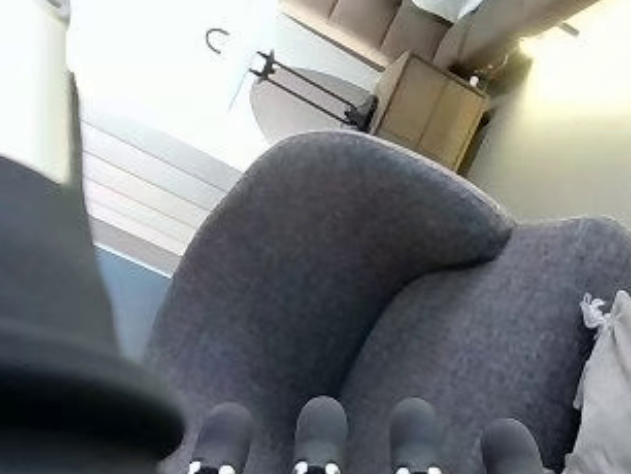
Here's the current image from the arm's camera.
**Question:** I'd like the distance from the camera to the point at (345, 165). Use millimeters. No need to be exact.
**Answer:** The estimated depth of the point at (345, 165) from the camera is 974 millimetres.

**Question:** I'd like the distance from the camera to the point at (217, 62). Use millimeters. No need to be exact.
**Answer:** The estimated depth of the point at (217, 62) from the camera is 2310 millimetres.

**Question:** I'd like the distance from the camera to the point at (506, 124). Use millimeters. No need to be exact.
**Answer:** The estimated depth of the point at (506, 124) from the camera is 2113 millimetres.

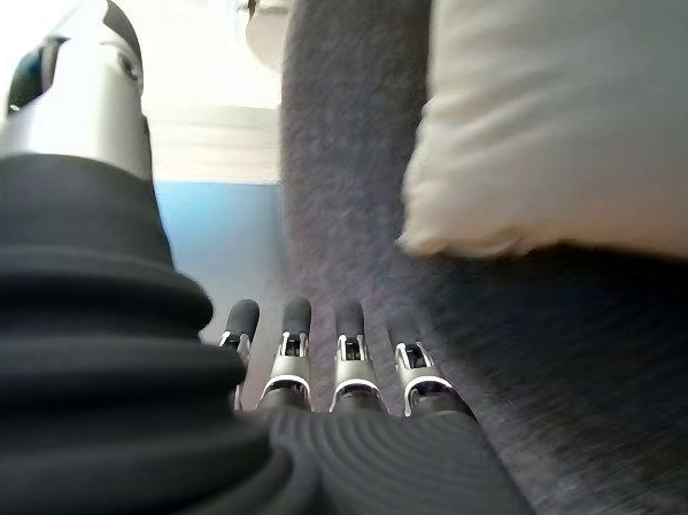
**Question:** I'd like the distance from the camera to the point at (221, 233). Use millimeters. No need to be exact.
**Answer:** The estimated depth of the point at (221, 233) from the camera is 630 millimetres.

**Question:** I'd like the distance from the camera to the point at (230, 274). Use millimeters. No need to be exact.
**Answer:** The estimated depth of the point at (230, 274) from the camera is 628 millimetres.

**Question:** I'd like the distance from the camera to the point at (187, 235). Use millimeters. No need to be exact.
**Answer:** The estimated depth of the point at (187, 235) from the camera is 611 millimetres.

